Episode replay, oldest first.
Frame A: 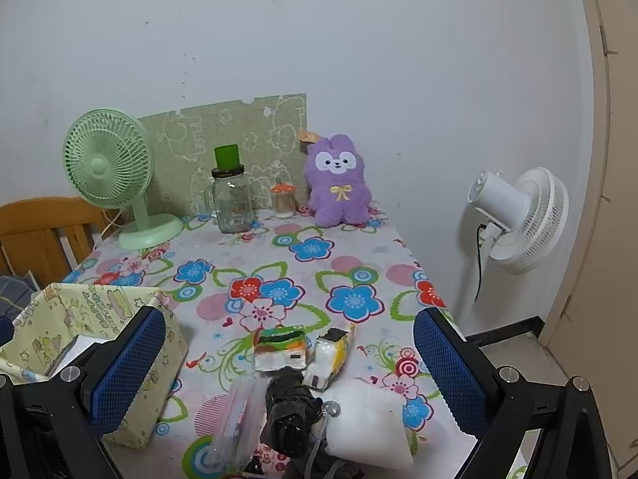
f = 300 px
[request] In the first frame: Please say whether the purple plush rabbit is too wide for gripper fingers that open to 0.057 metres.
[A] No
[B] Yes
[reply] B
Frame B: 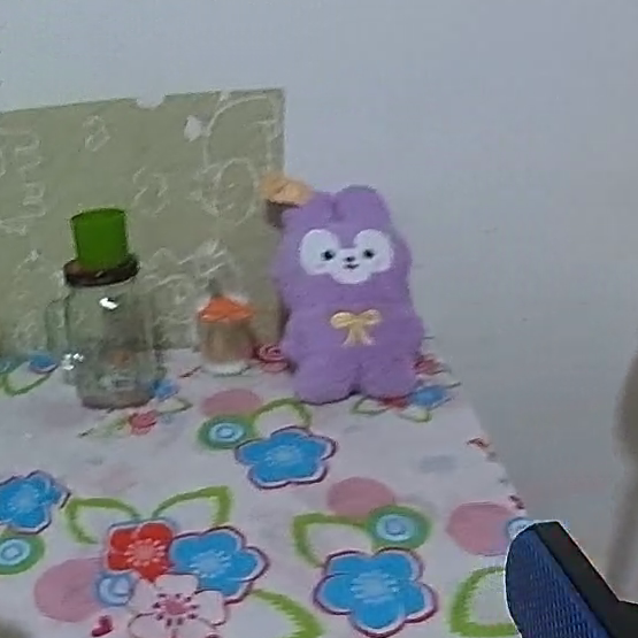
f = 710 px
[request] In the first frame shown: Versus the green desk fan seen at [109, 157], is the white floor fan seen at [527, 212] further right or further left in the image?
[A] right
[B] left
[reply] A
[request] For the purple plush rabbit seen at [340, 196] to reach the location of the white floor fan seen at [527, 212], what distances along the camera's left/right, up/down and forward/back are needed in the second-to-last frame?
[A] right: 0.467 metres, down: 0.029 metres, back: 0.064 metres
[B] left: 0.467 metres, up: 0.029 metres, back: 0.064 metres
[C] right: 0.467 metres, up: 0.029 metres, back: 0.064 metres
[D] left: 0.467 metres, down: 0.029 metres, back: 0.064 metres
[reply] A
